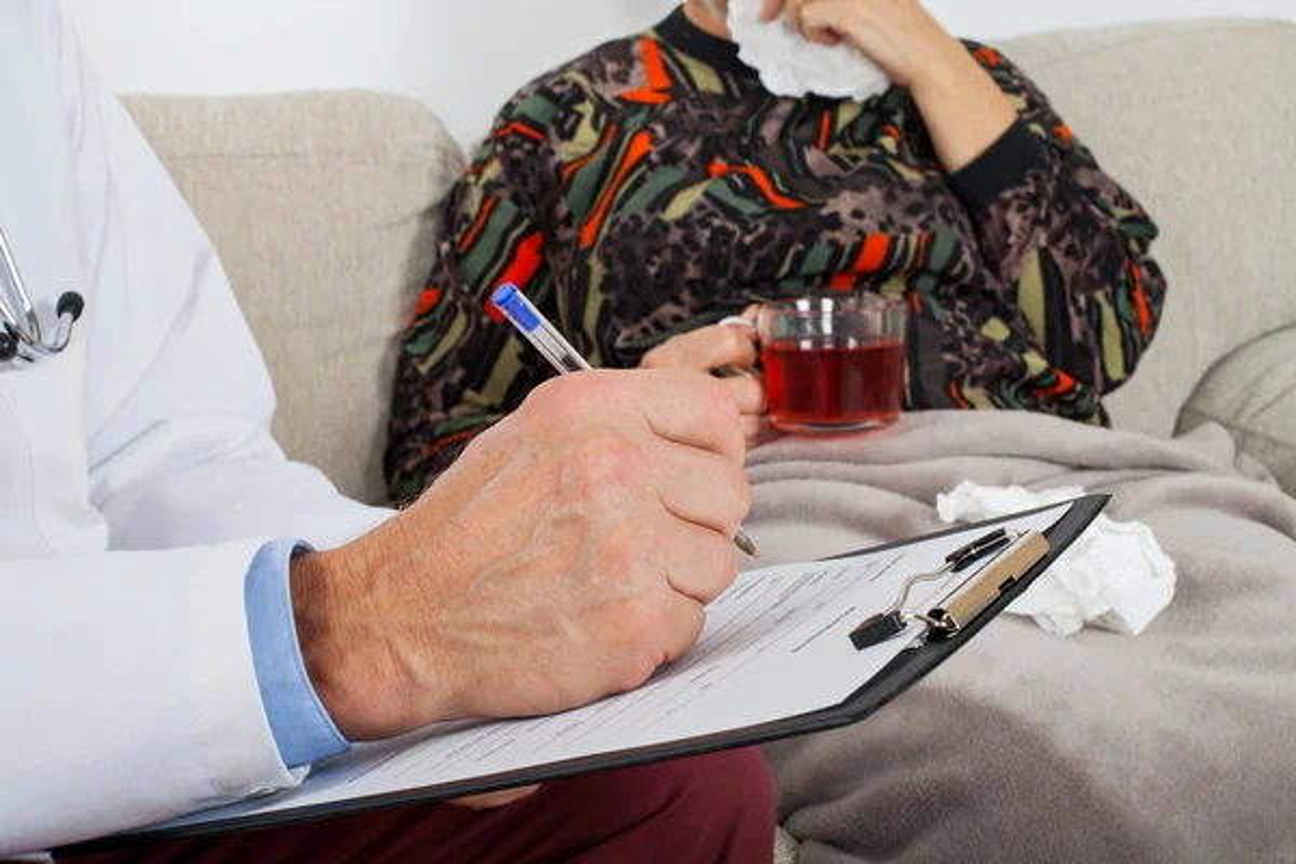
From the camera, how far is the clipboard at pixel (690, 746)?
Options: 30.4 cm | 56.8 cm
56.8 cm

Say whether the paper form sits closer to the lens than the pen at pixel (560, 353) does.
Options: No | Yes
Yes

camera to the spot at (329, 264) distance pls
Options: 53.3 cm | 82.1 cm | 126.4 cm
126.4 cm

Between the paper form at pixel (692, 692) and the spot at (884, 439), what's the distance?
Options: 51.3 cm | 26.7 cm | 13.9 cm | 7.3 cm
51.3 cm

